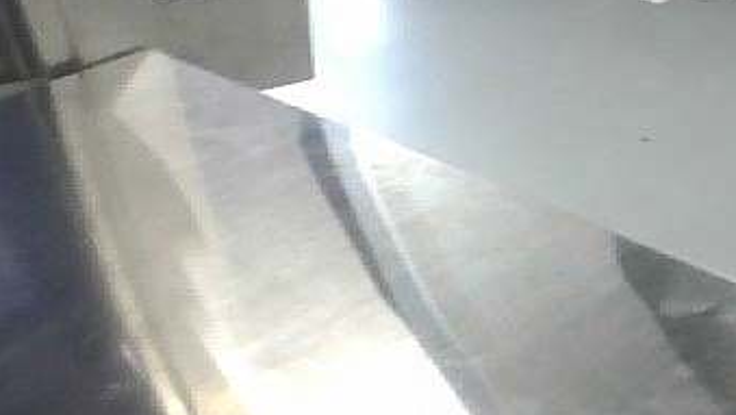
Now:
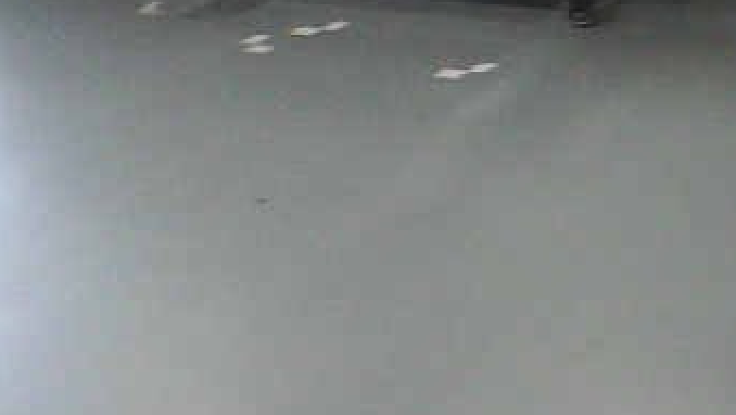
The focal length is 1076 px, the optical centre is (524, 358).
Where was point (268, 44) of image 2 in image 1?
out of view
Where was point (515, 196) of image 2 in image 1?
out of view
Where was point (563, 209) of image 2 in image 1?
out of view
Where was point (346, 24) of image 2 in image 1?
out of view
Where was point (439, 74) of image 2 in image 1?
out of view
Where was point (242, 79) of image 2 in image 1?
[634, 26]
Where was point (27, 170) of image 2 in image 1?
[439, 86]
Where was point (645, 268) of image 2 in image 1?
out of view
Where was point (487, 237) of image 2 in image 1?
out of view
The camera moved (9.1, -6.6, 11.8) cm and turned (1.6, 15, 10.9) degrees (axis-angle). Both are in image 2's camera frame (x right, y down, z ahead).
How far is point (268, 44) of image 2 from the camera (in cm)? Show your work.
Same point in image 1: out of view, so can't triangulate
Estimated depth ≈ 284.3 cm
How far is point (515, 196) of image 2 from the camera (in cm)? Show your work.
Same point in image 1: out of view, so can't triangulate
Estimated depth ≈ 206.4 cm
